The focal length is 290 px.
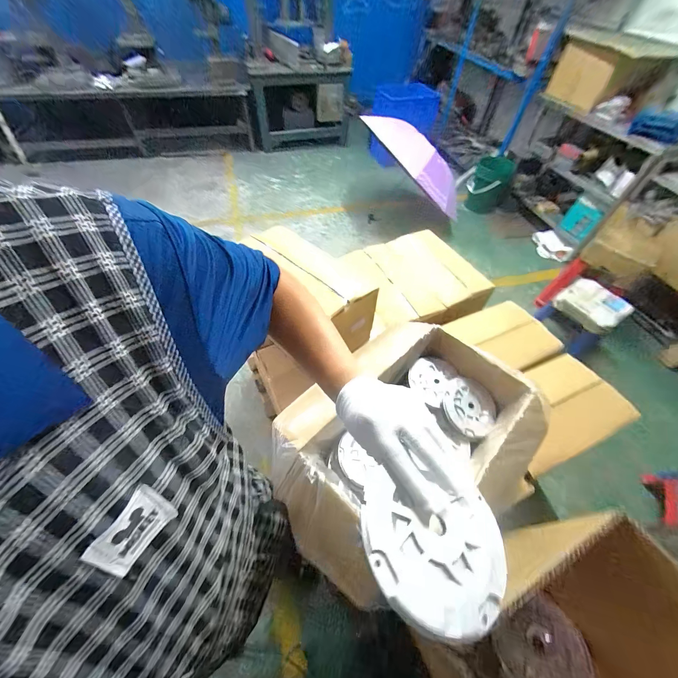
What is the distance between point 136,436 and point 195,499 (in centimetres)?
8.6

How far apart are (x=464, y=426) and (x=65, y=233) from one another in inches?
28.02

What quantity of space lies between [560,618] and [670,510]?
1079 mm

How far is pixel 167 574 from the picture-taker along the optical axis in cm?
21.7

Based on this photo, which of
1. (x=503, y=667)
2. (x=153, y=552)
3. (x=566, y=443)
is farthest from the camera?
(x=566, y=443)

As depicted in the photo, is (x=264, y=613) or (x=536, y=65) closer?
(x=264, y=613)

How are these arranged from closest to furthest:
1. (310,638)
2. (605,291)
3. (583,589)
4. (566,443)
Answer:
1. (583,589)
2. (566,443)
3. (310,638)
4. (605,291)

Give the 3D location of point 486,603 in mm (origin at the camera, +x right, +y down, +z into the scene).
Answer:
(118, 211, 229)

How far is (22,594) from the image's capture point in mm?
146

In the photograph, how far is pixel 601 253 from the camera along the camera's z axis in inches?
54.71

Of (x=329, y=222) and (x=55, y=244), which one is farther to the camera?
(x=329, y=222)

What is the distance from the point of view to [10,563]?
0.139m

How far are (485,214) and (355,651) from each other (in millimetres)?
2709

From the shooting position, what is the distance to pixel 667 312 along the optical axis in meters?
1.505

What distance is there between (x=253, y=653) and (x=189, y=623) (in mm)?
1036

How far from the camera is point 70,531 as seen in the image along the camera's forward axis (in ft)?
0.519

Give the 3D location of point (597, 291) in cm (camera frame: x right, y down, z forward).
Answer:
(126.9, -23.2, 141.0)

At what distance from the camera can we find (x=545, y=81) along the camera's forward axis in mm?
1845

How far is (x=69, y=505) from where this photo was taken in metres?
0.156

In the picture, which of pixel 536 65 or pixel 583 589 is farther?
pixel 536 65

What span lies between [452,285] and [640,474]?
120.5cm

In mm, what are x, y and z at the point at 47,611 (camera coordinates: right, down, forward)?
(-158, 148, 156)

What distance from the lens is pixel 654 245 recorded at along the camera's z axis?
1.516 m
